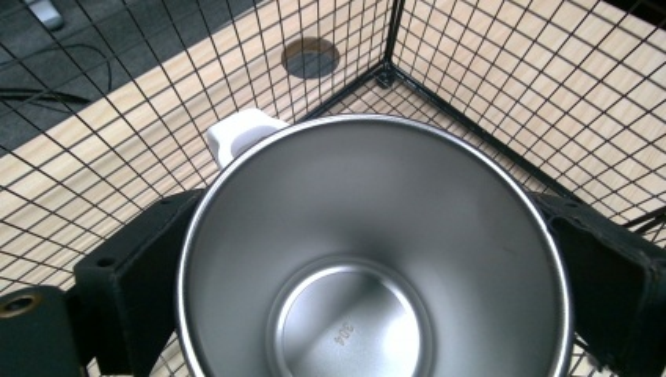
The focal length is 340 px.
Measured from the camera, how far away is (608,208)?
215 mm

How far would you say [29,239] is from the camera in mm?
215

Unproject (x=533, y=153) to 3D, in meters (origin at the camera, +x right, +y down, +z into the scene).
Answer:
(0.135, -0.023, 0.226)

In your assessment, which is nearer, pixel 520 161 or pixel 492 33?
pixel 520 161

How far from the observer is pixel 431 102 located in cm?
26.2

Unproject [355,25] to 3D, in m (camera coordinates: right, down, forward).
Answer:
(0.022, -0.147, 0.308)

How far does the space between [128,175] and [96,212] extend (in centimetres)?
3.2

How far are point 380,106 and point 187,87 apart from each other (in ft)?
0.508

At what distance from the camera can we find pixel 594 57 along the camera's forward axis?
289 mm

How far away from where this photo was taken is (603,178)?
0.772ft

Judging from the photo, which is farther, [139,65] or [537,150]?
[139,65]

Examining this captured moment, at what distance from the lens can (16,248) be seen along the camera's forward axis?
21.2 cm

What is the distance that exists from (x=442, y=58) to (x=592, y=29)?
149mm

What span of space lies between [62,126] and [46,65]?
1198 mm

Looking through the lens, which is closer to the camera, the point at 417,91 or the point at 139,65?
the point at 417,91

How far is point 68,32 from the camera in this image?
3.886 ft

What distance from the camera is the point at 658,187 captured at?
23.5 cm
